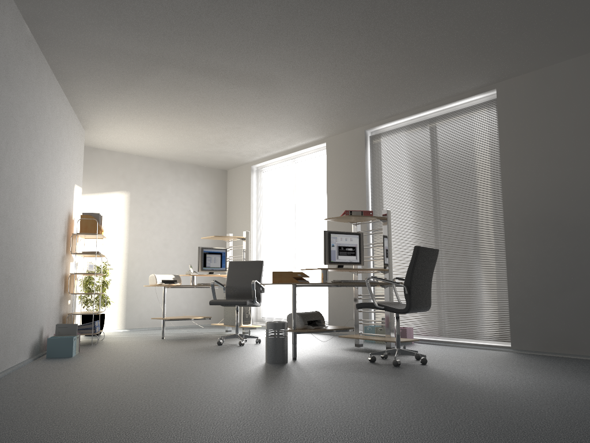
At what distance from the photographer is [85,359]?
5.02m

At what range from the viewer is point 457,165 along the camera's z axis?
6.22 meters

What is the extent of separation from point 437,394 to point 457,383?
45 centimetres

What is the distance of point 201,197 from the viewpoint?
9.63m

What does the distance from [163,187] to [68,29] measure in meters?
4.71

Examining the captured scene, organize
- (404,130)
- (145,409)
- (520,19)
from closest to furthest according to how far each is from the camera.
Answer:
(145,409), (520,19), (404,130)

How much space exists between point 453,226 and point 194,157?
4829 mm

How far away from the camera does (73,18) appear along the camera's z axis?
440 centimetres

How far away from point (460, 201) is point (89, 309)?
583cm

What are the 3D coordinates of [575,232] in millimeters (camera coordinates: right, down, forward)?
(2775, 106, 5058)

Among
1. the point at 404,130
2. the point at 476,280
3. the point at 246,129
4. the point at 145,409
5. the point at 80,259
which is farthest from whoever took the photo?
the point at 80,259

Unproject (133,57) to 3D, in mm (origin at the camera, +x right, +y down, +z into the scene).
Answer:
(-1632, -1649, 5158)

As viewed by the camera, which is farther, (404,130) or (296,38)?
(404,130)

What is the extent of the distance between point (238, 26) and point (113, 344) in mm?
4140

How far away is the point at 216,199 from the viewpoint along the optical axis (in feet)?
32.2

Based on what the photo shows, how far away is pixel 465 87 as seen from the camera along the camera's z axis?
5950 millimetres

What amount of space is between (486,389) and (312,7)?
10.6ft

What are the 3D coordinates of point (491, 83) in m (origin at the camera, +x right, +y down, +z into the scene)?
(2.25, -1.57, 5.85)

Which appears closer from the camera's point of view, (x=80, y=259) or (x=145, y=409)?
(x=145, y=409)

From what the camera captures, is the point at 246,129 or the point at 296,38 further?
the point at 246,129

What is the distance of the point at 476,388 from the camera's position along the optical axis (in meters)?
3.47

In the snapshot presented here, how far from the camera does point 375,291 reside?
23.1ft

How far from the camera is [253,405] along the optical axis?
2.98m
